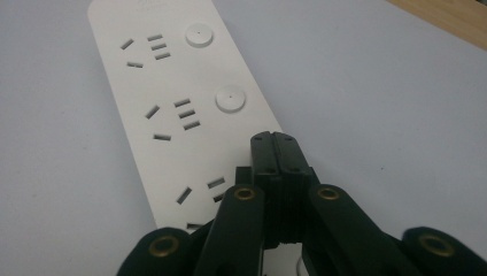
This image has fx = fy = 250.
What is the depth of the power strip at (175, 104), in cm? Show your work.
True size ≈ 6.4 cm
Edge pixels: (123, 122), (253, 79)
Apparent size = √((253 − 123)² + (122 − 79)²) = 137 px
Distance = focal length × true size / apparent size = 250 × 6.4 / 137 = 11.7 cm
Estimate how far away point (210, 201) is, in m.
0.102
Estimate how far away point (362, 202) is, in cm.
14.3
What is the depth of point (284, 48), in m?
0.175
